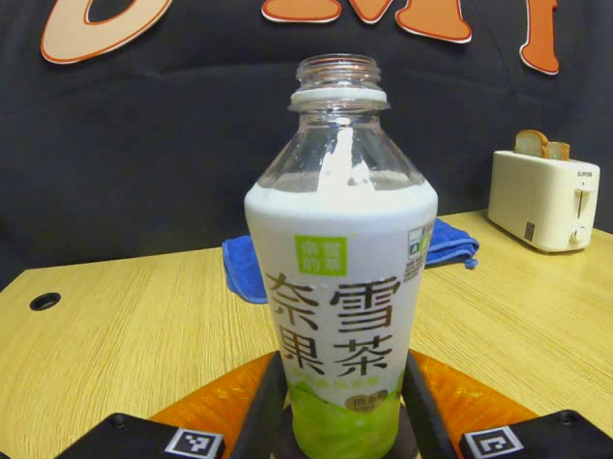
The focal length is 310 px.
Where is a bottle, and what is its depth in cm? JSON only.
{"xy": [342, 203], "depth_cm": 8.0}
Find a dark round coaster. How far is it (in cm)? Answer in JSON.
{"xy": [290, 454], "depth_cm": 13.7}
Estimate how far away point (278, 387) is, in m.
0.120
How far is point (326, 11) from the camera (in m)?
0.380
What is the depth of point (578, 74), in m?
0.587
